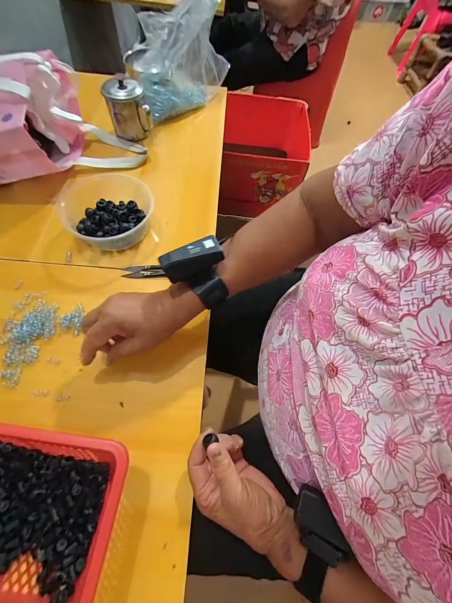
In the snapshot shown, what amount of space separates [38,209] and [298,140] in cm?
108.4

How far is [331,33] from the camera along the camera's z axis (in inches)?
41.74

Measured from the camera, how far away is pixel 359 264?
0.22 metres

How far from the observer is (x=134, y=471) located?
317 millimetres

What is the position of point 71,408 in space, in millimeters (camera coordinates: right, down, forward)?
(-198, 138, 340)

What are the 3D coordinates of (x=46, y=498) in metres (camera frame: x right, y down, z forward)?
(-0.190, 0.208, 0.280)

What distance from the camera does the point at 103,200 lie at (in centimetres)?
46.7

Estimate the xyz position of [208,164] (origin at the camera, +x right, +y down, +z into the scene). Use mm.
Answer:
(-48, -380, 732)

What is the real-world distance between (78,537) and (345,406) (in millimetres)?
301

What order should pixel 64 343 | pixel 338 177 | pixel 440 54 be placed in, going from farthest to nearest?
pixel 440 54
pixel 64 343
pixel 338 177

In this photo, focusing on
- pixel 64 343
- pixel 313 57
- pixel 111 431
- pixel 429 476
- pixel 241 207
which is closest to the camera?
pixel 429 476

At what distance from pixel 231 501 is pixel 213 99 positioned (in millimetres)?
832

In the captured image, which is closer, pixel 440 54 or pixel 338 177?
pixel 338 177

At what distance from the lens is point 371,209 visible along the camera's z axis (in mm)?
234

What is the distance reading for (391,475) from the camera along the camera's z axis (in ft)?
0.57

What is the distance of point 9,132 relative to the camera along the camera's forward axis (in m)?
0.40

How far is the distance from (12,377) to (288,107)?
118.5 centimetres

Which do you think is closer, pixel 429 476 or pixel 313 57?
pixel 429 476

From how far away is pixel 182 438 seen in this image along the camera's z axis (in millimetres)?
334

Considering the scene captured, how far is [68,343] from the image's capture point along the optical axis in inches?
14.71

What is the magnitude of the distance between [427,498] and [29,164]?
2.090ft

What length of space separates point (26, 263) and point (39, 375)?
7.41 inches

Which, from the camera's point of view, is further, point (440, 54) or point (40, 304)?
point (440, 54)
